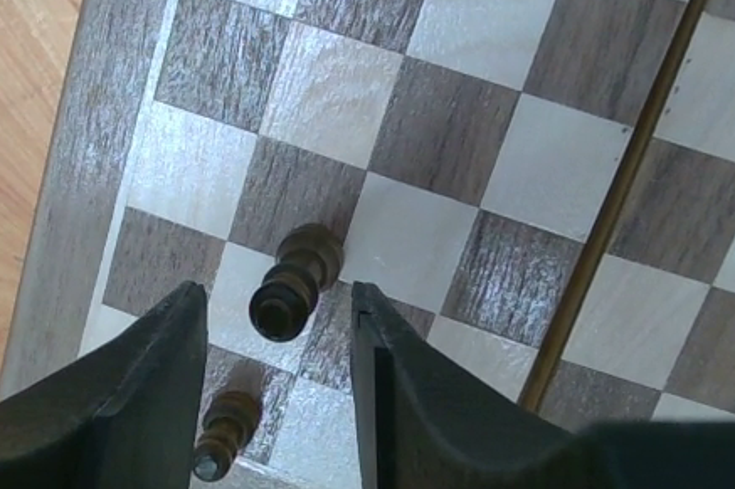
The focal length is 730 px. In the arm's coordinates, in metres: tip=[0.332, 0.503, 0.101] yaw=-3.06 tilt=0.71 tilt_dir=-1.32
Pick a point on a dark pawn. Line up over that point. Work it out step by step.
Dark pawn: at (305, 269)
Going straight down, the gripper lands at: (280, 293)
Gap right in the picture: about 0.003 m
Gap up in the picture: about 0.001 m
Picture right, in the arm's axes = (cos(yaw), sin(yaw)) = (cos(-3.06), sin(-3.06)) = (-0.997, -0.082)
Picture up, in the arm's axes = (-sin(yaw), cos(yaw)) = (0.082, -0.997)
Move = gap right * picture right + gap up * picture up = 0.003 * (-0.997, -0.082) + 0.001 * (0.082, -0.997) = (-0.003, -0.001) m
New position = tip + move = (0.332, 0.503) + (-0.003, -0.001) = (0.329, 0.502) m
Length of the move = sqrt((-0.003)^2 + (-0.001)^2) = 0.003 m
Already lined up (within 0.02 m)? 0.003 < 0.02, so yes
